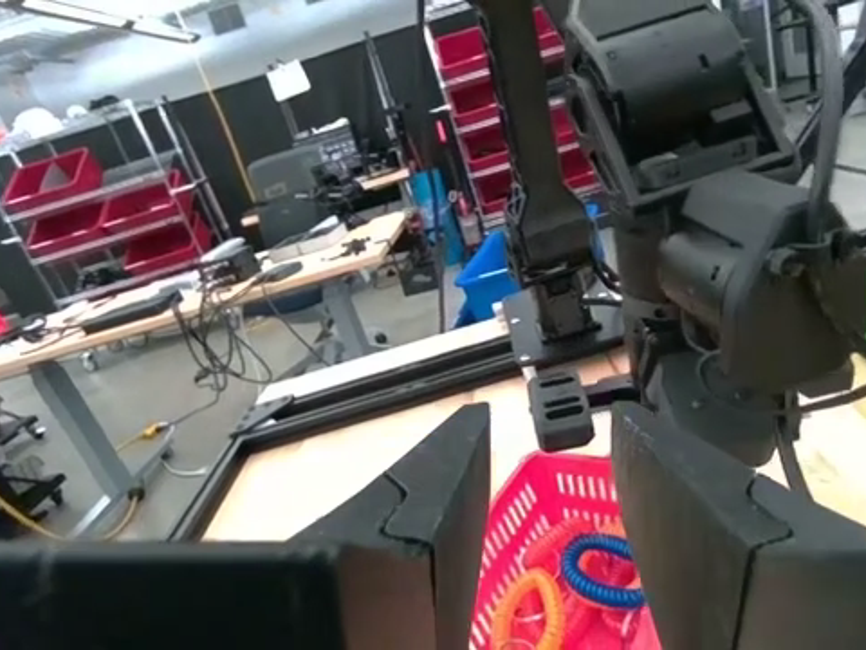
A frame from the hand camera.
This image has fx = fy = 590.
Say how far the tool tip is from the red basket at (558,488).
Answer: 26.7 cm.
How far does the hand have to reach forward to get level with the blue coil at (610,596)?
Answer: 13.0 cm.
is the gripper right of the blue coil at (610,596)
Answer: No.
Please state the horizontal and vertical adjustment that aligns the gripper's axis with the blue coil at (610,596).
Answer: Right: 4.4 cm, down: 16.8 cm.
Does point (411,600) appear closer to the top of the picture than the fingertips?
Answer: No.
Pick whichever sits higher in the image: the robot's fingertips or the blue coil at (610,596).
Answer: The robot's fingertips.
